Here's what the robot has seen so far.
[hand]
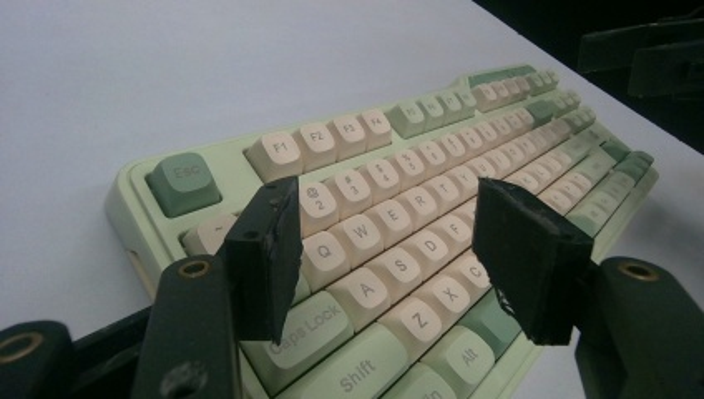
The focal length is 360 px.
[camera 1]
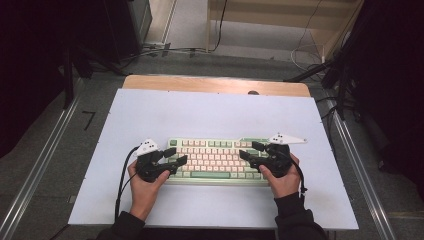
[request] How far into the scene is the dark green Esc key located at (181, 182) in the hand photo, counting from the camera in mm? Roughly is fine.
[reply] ~118 mm
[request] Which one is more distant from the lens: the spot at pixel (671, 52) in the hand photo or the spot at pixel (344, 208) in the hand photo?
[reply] The spot at pixel (671, 52) in the hand photo
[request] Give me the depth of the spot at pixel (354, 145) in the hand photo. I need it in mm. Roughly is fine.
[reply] ~166 mm
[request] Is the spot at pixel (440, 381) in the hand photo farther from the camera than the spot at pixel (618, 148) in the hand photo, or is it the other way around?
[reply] The spot at pixel (618, 148) in the hand photo
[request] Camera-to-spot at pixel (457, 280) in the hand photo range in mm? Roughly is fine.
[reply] ~141 mm
